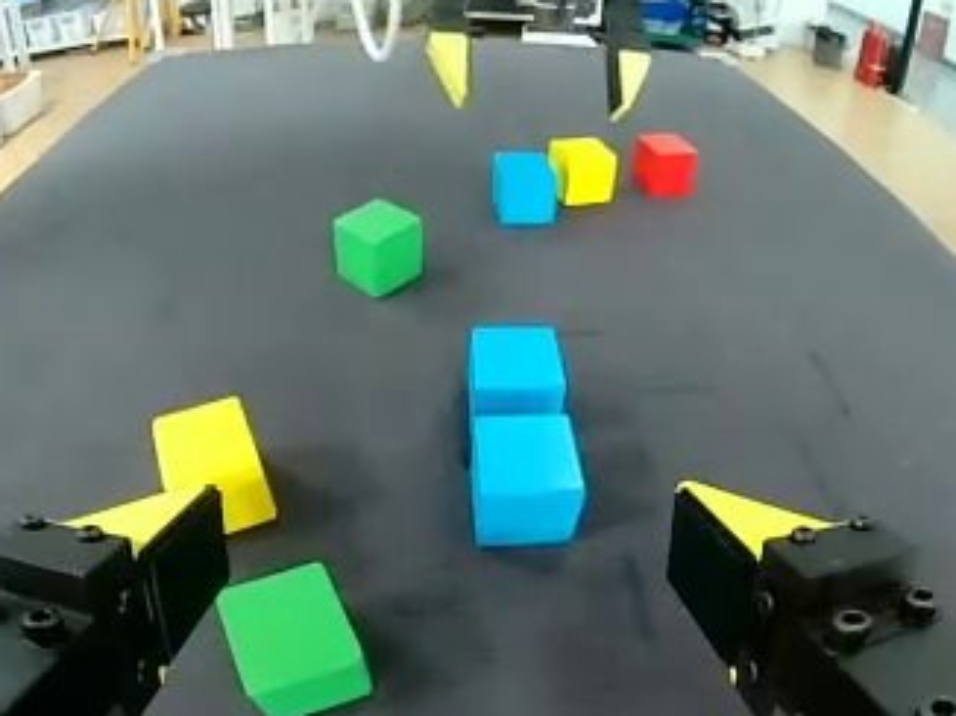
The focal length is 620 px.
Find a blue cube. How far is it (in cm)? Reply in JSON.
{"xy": [526, 465], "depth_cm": 17.1}
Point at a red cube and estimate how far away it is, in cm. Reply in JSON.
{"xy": [664, 156], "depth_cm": 35.9}
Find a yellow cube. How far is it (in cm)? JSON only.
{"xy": [206, 450], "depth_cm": 16.6}
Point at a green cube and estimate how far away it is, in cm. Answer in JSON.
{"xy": [297, 655], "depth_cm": 11.9}
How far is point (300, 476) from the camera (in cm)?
19.8
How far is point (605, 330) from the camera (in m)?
0.268
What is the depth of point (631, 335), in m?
0.266
